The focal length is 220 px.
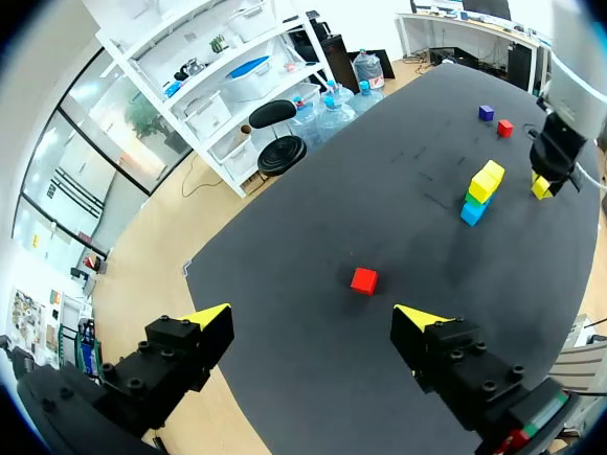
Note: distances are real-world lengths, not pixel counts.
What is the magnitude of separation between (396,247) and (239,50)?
4.820 ft

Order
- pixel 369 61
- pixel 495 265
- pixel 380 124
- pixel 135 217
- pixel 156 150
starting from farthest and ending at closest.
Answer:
pixel 135 217 → pixel 156 150 → pixel 369 61 → pixel 380 124 → pixel 495 265

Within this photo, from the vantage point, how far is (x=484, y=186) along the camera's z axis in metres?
0.223

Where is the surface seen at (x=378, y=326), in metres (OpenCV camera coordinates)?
(0.107, 0.144, 0.283)

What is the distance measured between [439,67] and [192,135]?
4.520ft

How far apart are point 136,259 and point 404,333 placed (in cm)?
292.7

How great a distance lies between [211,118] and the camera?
1.233 m

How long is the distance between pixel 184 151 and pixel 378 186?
3.268 m

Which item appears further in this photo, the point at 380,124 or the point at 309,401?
the point at 380,124

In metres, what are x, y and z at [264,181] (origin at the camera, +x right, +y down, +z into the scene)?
(-0.322, -0.376, 1.760)

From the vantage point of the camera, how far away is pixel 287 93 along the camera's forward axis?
1.616 metres

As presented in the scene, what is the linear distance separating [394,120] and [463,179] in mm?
241

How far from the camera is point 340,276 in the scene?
1.133 feet

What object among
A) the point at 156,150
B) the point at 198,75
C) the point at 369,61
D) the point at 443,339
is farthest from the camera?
the point at 156,150

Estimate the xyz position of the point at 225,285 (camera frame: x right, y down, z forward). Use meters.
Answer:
(-0.163, 0.120, 0.429)

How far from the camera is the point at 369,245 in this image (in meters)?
0.351

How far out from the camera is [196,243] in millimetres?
1752

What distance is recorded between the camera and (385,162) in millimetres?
421

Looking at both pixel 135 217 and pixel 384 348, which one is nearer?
pixel 384 348

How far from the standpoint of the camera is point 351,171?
1.461ft

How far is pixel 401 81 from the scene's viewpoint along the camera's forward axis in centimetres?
178.4

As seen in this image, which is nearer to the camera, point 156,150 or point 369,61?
point 369,61

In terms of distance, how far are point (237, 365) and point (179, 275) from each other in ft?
5.342
